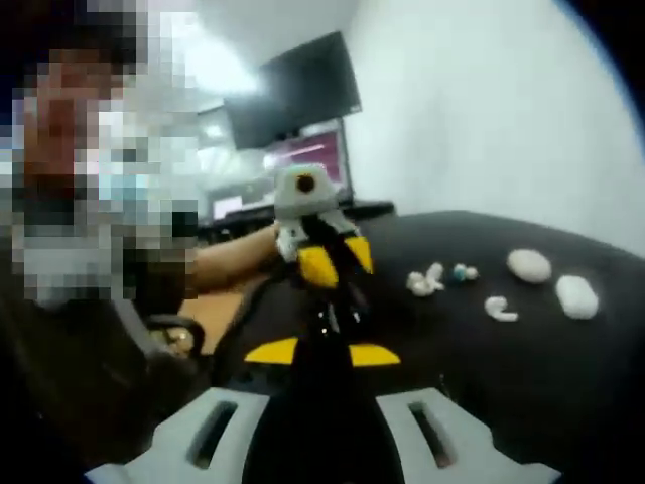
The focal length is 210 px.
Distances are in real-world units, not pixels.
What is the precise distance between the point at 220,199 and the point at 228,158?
0.504 meters

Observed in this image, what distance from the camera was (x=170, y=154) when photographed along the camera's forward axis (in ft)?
6.930

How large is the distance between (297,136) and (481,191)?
74.0 cm

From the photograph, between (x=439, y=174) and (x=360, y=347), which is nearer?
(x=360, y=347)

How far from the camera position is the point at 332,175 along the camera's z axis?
29.26 inches

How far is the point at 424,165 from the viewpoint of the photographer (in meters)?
0.906

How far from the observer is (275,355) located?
0.089 metres

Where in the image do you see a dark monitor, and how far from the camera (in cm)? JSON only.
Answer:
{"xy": [292, 91], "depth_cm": 66.6}

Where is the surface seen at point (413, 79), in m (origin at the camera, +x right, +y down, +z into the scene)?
(0.429, -0.771, 0.721)

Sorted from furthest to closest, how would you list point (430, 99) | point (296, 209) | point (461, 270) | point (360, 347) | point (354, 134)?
point (354, 134)
point (430, 99)
point (296, 209)
point (461, 270)
point (360, 347)

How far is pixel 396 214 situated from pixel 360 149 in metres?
0.770

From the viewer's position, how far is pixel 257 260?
32.2 centimetres

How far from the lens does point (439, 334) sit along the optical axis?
0.421 feet

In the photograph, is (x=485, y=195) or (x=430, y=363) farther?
(x=485, y=195)

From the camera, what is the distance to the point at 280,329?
0.170 metres

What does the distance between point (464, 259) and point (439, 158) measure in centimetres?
72.1

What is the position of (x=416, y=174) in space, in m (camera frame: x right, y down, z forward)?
(0.495, -0.356, 1.011)

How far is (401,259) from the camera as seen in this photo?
297 mm
